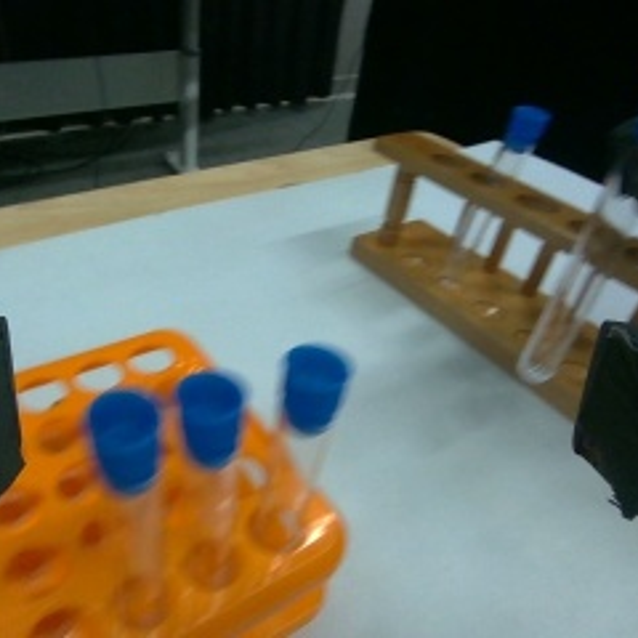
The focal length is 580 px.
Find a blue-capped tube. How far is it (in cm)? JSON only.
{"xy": [317, 368], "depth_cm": 13.8}
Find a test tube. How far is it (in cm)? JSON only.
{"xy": [530, 118], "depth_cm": 28.4}
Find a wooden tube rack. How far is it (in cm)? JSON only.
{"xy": [490, 304], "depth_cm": 34.6}
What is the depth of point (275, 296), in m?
0.361
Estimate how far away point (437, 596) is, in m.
0.215
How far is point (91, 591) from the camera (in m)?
0.159
